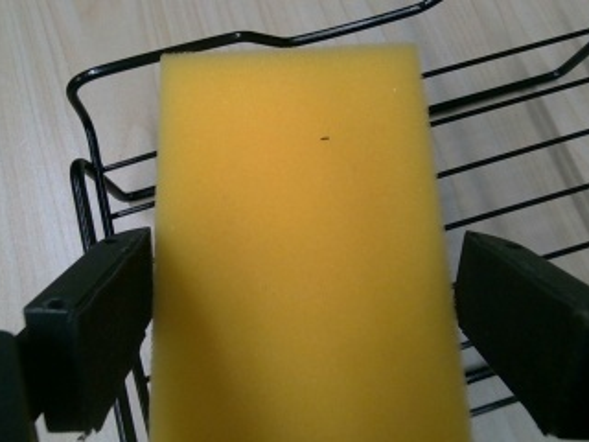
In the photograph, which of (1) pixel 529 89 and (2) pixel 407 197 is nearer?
(2) pixel 407 197

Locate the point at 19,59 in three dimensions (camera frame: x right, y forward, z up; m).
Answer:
(-0.129, 0.177, 0.076)

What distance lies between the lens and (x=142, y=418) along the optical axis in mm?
140

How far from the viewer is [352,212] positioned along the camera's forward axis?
97 millimetres

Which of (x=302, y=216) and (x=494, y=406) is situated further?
(x=494, y=406)

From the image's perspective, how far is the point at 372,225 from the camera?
0.316 ft

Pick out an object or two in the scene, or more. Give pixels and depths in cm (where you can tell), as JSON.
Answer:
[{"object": "rectangular yellow foam sponge", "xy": [302, 249], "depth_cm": 9.5}, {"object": "black wire basket", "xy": [540, 166]}]

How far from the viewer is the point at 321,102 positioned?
10.2 cm

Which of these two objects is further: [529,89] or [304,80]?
[529,89]

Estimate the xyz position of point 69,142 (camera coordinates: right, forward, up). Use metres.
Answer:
(-0.100, 0.169, 0.035)

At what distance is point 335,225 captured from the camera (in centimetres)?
9.6

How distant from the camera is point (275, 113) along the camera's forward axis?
0.331 feet

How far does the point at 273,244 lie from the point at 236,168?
0.068 ft

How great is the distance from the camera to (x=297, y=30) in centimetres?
18.6

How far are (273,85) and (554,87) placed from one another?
0.482 feet

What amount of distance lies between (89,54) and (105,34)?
13 mm

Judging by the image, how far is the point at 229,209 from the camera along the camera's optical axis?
0.10 meters
